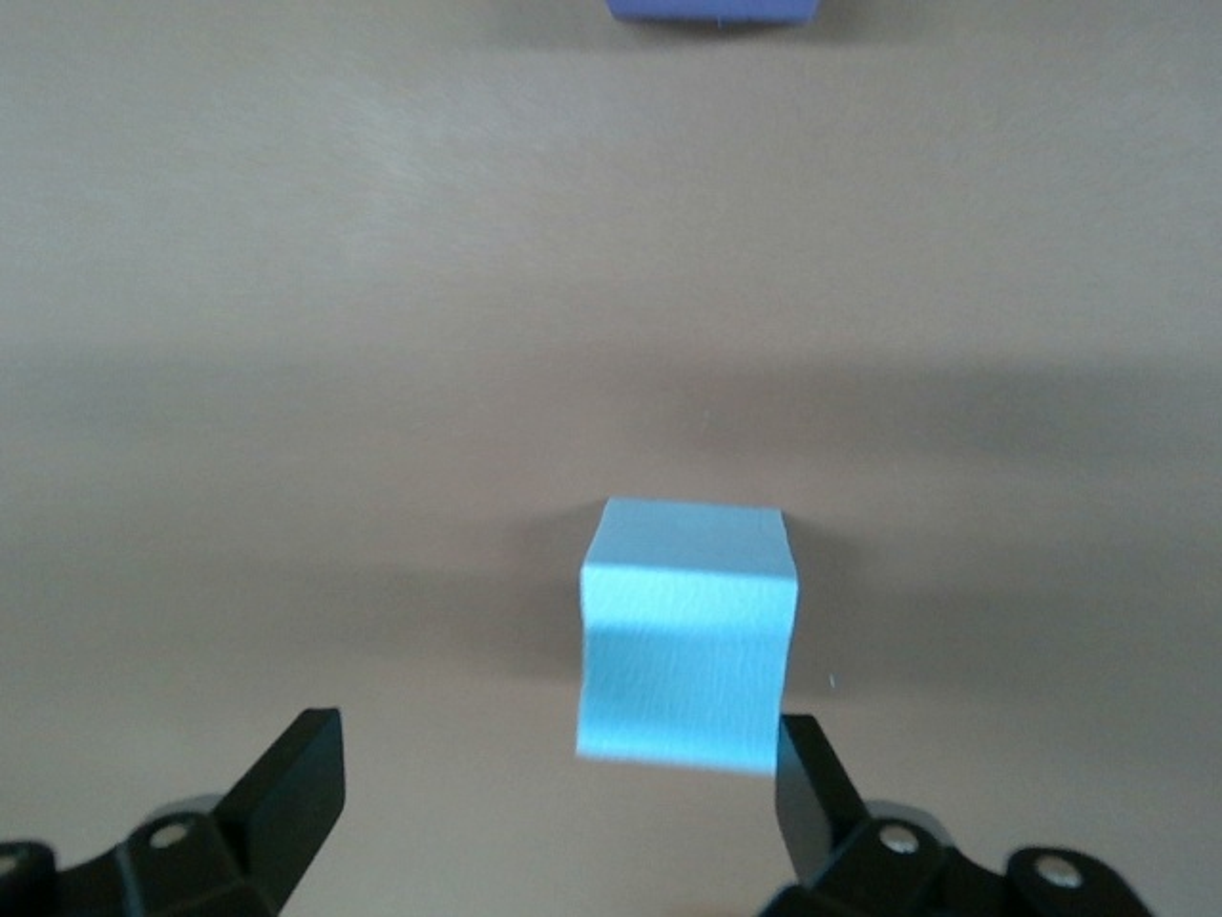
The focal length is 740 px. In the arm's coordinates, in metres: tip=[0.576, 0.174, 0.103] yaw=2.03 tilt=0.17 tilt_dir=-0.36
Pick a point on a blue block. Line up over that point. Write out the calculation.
Blue block: at (684, 631)
Where the gripper would land: (593, 643)
Error right in the picture ≈ 0.026 m
Error up in the picture ≈ 0.005 m
Picture right, in the arm's axes = (cos(yaw), sin(yaw)) = (cos(2.03), sin(2.03)) = (-0.443, 0.896)
Picture up, in the arm's axes = (-sin(yaw), cos(yaw)) = (-0.896, -0.443)
Move = error right · picture right + error up · picture up = 0.026 · (-0.443, 0.896) + 0.005 · (-0.896, -0.443) = (-0.016, 0.021) m
New position = tip + move = (0.576, 0.174) + (-0.016, 0.021) = (0.560, 0.195) m
Length of the move = √((-0.016)² + 0.021²) = 0.026 m
Lined up before the move (within 0.02 m)? 0.026 ≥ 0.02, so no
